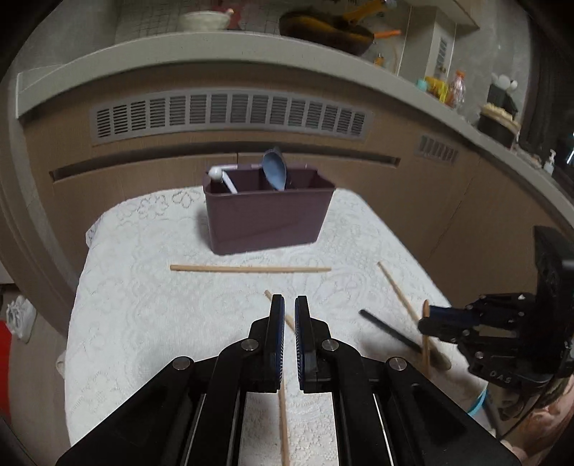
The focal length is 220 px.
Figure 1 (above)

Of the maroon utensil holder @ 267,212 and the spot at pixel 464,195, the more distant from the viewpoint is the spot at pixel 464,195.
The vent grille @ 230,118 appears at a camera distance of 0.349 meters.
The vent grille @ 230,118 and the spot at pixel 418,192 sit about 0.638 meters from each other.
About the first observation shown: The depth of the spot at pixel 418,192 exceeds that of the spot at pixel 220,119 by 0.312 meters.
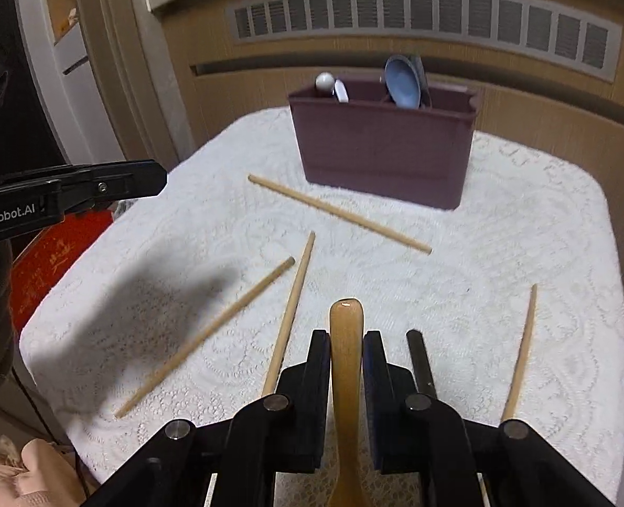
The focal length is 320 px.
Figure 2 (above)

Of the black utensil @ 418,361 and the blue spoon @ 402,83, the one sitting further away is the blue spoon.
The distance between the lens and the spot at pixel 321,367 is 0.093 meters.
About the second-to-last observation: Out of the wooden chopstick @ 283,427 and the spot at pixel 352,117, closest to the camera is the wooden chopstick @ 283,427.
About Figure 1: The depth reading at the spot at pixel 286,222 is 0.323 meters.
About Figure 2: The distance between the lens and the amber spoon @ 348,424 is 0.105 meters.
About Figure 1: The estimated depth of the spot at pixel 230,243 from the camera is 0.313 meters.
